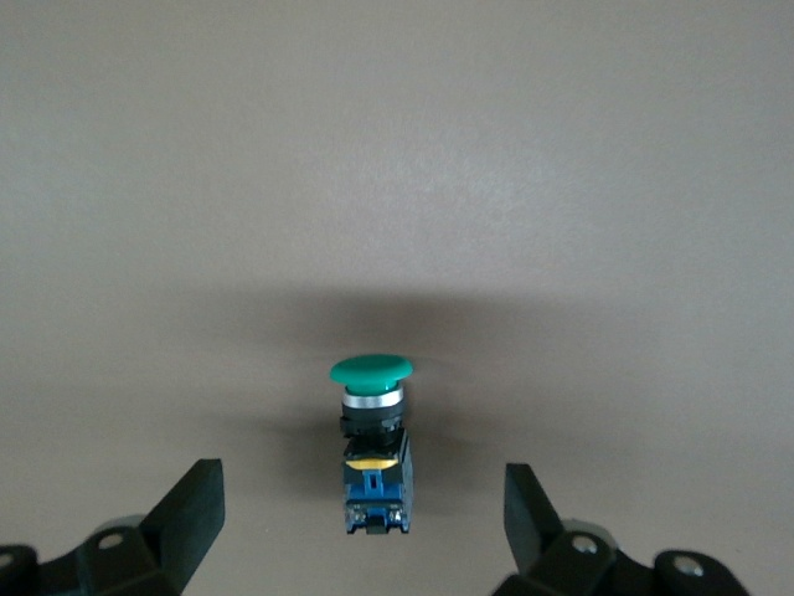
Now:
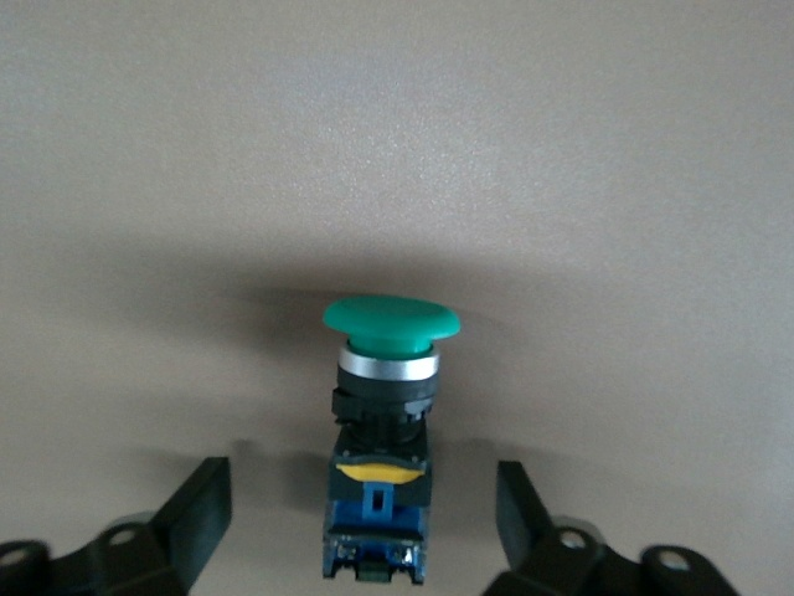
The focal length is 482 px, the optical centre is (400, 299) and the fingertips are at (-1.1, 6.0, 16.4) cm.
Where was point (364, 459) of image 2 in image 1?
[361, 456]
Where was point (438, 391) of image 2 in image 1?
[405, 410]
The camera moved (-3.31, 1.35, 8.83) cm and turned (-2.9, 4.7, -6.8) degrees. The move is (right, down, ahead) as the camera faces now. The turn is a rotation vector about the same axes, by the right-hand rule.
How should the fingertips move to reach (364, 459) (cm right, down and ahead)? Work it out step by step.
In image 1: (361, 456)
Lens distortion: small
Without the rotation = (361, 456) rotated by (2.9, -4.7, 6.8) degrees = (305, 423)
Disparity in x = 305 − 364 = -59 px
Pixels from centre = 305 − 400 = -95 px
Depth = (focal length × move right − pixels from centre × move ahead) / disparity = (482 × (-3.31) − (-95) × 8.83) / (-59) = (-1595.42 − (-838.85)) / (-59) = -756.57 / (-59) = 12.8 cm
Right of the camera = (x − centre x) × depth / focal length = (364 − 400) × 12.8 / 482 = -1.0 cm
Down from the camera = (y − centre y) × depth / focal length = (459 − 299) × 12.8 / 482 = 4.2 cm
Offset = (right, down, depth) − fingertips = (-1.0, 4.2, 12.8) − (-1.1, 6.0, 16.4) = (0.1, -1.8, -3.6) cm
Would closing now pinch that exact spot? no
